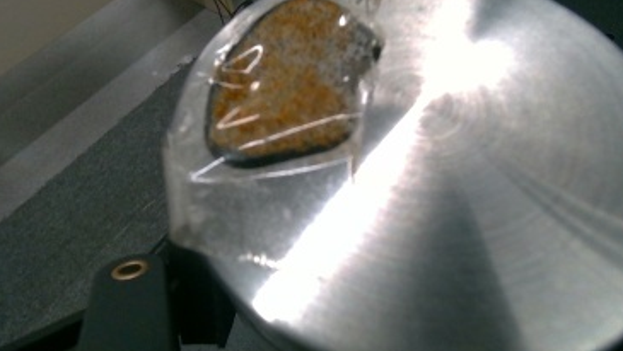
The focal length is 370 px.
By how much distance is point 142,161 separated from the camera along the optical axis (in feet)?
4.409

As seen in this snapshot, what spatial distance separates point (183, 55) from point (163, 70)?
0.109m

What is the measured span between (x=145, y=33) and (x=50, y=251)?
0.987m

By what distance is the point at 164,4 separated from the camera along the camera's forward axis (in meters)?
1.747

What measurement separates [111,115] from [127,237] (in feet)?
1.734

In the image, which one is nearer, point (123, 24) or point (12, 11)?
point (12, 11)

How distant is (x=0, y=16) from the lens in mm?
1052

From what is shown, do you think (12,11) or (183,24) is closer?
(12,11)

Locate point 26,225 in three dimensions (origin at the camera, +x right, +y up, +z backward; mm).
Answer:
(-949, -168, -1271)

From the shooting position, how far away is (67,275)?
1175 millimetres

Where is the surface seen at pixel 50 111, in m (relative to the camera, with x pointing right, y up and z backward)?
(-1.026, 0.252, -1.493)

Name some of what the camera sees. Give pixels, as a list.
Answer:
- taped window (285, 77)
- silver lid (494, 205)

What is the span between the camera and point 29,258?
1.215 m

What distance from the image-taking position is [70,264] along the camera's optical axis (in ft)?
3.907

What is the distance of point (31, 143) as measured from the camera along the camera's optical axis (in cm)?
142.5

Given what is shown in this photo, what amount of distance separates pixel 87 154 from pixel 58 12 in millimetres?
479

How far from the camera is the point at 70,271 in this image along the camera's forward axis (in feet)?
3.866
